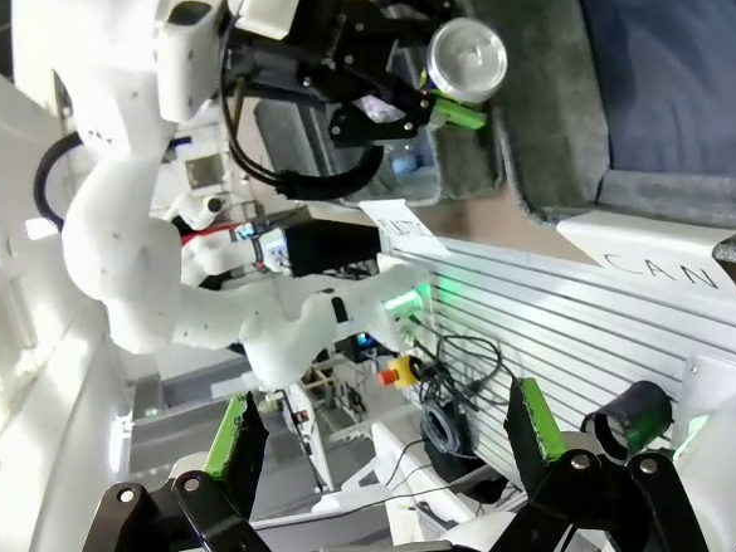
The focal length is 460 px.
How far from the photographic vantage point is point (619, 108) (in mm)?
306

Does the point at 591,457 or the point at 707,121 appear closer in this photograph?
the point at 591,457

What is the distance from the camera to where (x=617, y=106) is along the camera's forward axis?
307mm

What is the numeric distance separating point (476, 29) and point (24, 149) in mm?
4675

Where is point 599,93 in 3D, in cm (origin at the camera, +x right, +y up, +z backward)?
(18.5, 14.8, -31.6)

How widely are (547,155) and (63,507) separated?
3.183 m

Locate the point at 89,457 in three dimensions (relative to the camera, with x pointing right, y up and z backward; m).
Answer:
(-2.246, -1.441, -3.006)

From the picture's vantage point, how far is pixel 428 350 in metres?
1.005

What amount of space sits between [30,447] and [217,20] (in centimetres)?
292.0

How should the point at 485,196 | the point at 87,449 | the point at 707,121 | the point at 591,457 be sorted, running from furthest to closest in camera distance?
the point at 87,449, the point at 485,196, the point at 707,121, the point at 591,457

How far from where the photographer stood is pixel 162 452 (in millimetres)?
3947

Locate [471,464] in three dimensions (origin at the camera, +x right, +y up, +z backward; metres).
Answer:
(0.239, -0.435, -0.980)

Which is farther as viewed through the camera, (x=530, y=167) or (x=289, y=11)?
(x=530, y=167)

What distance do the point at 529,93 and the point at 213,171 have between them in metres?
5.596

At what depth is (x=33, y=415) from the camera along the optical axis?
228.5 centimetres

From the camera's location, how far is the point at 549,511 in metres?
0.080

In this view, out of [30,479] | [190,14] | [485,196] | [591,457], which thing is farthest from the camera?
[30,479]

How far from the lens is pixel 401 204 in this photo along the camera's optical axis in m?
0.510

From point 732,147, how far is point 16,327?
11.546ft

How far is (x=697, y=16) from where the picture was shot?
0.214 m

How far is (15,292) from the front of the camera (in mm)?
2595

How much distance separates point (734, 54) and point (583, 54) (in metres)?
0.130

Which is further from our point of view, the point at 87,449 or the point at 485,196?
the point at 87,449
